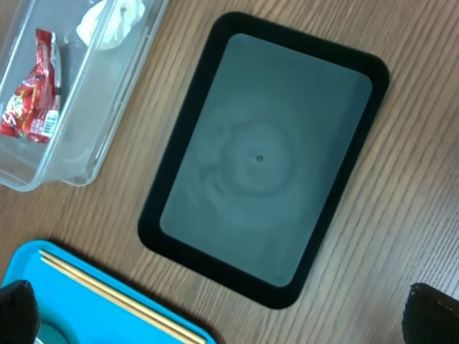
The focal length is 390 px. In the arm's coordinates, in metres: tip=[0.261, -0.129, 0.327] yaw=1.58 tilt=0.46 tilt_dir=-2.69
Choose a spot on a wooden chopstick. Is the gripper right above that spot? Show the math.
Wooden chopstick: at (122, 300)
Spot straight below the gripper: (284, 190)
Offset right in the image ~ -0.192 m
Offset up in the image ~ -0.136 m
Image right, in the arm's axes = (cos(yaw), sin(yaw)) = (cos(1.58), sin(1.58)) = (-0.009, 1.000)
Image up, in the arm's axes = (-sin(yaw), cos(yaw)) = (-1.000, -0.009)
Move = offset right * image right + offset up * image up = -0.192 * (-0.009, 1.000) + (-0.136) * (-1.000, -0.009) = (0.138, -0.191) m
New position = tip + move = (0.261, -0.129) + (0.138, -0.191) = (0.399, -0.320) m
Length of the move = sqrt(0.138**2 + (-0.191)**2) = 0.236 m
Lined up (within 0.02 m)? 0.236 >= 0.02, so no
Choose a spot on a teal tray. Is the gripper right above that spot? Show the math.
Teal tray: at (118, 342)
Spot straight below the gripper: (284, 190)
Offset right in the image ~ -0.202 m
Offset up in the image ~ -0.191 m
Image right, in the arm's axes = (cos(yaw), sin(yaw)) = (cos(1.58), sin(1.58)) = (-0.009, 1.000)
Image up, in the arm's axes = (-sin(yaw), cos(yaw)) = (-1.000, -0.009)
Move = offset right * image right + offset up * image up = -0.202 * (-0.009, 1.000) + (-0.191) * (-1.000, -0.009) = (0.193, -0.200) m
New position = tip + move = (0.261, -0.129) + (0.193, -0.200) = (0.454, -0.329) m
Length of the move = sqrt(0.193**2 + (-0.200)**2) = 0.278 m
Lined up (within 0.02 m)? 0.278 >= 0.02, so no
